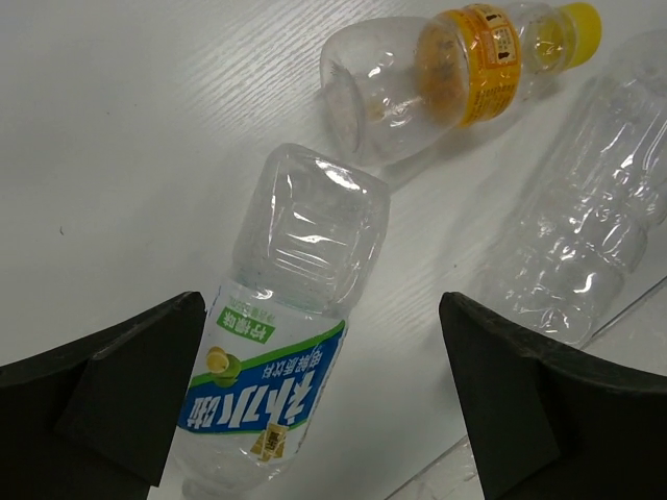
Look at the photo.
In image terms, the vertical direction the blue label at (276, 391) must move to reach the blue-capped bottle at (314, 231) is up.
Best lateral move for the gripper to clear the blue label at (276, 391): right.
